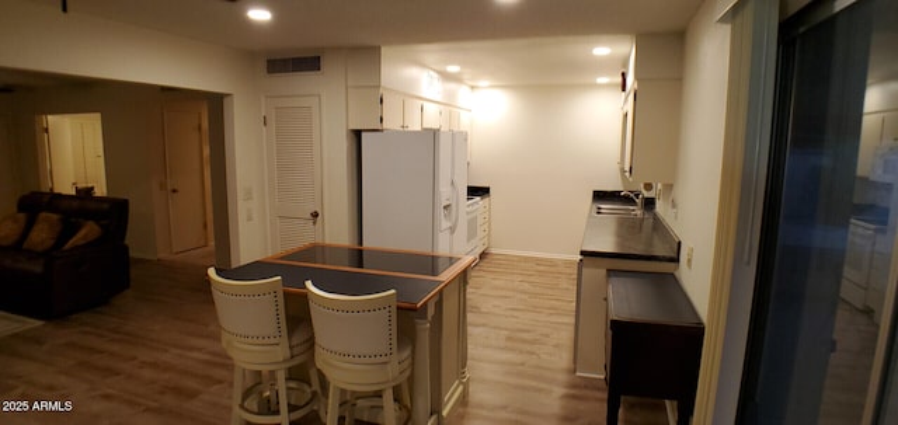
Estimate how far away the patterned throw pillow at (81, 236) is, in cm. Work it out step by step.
Edges: (90, 220), (65, 250)
Real size ≈ 35.7 cm
Apparent size = √((90 - 65)² + (250 - 220)²) = 39 px
Focal length ≈ 480 px
Distance from the camera = focal length × real size / apparent size = 480 × 35.7 / 39 = 439.4 cm
